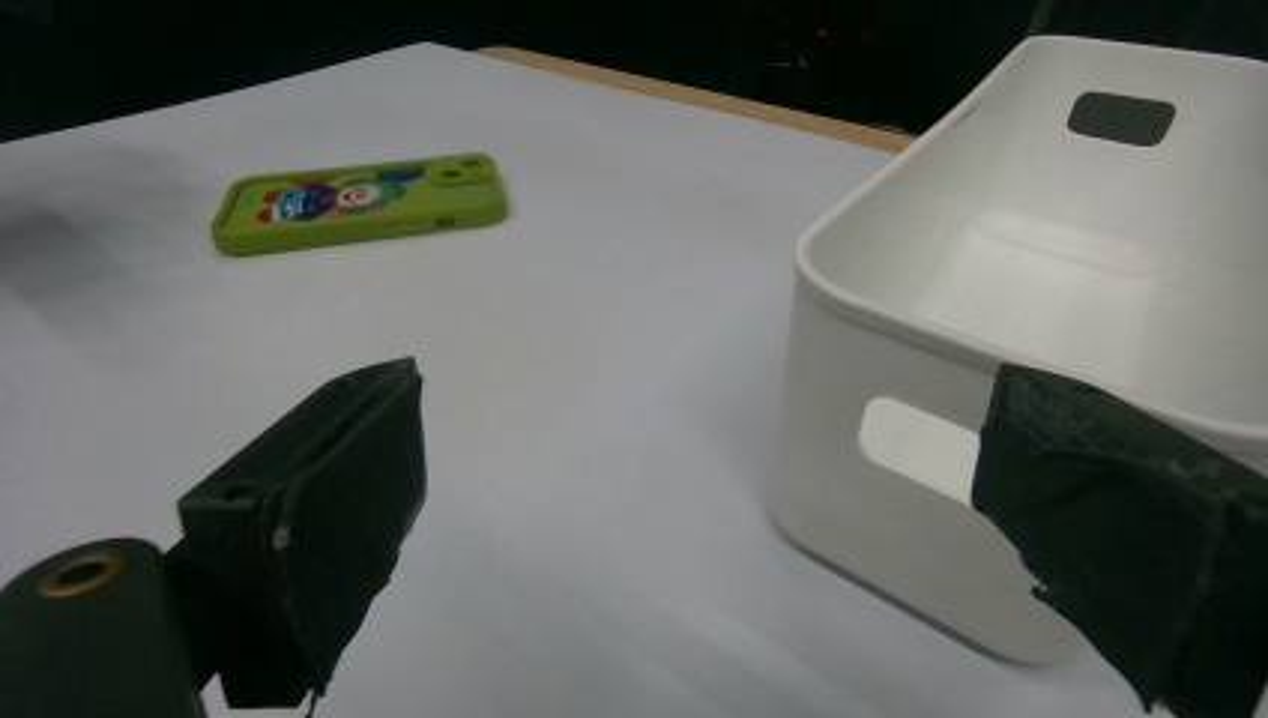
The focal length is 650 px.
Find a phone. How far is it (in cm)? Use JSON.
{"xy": [333, 204], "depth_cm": 35.5}
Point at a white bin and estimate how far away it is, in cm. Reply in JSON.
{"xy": [1045, 246], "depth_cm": 33.3}
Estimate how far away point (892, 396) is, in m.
0.138
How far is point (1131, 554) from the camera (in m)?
0.066
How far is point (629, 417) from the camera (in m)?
0.241
